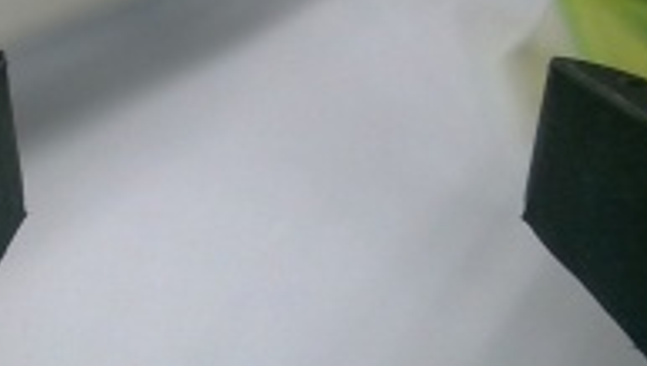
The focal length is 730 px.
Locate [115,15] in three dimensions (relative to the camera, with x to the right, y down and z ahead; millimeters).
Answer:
(-98, -79, 327)

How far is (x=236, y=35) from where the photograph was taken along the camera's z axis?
1.185 feet

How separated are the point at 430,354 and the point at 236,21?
0.18 meters

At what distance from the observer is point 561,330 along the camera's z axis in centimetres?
37.1

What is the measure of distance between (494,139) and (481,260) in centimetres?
8.4

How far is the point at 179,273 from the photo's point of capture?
0.920ft

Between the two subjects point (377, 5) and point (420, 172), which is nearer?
point (420, 172)

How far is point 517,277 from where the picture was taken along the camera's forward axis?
1.226 feet

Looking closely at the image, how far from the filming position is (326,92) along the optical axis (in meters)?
0.37

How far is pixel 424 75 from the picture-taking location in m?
0.42

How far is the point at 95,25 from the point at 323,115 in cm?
11.9

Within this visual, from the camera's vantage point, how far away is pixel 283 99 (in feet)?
1.17

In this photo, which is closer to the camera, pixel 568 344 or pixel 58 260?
pixel 58 260

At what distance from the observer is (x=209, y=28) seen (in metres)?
0.35

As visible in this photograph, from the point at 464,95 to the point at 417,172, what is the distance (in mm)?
76

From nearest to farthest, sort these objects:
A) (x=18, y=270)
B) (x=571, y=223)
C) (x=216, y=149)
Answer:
1. (x=571, y=223)
2. (x=18, y=270)
3. (x=216, y=149)

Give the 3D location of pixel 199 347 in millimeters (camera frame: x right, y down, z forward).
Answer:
(-46, 60, 270)

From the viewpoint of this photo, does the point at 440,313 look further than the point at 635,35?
No

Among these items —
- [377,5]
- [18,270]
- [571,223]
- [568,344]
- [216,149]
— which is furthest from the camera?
[377,5]

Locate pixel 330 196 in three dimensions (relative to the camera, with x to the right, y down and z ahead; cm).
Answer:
(0.2, 0.6, 33.9)

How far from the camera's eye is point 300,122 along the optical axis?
1.160 feet

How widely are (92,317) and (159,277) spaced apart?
0.03m
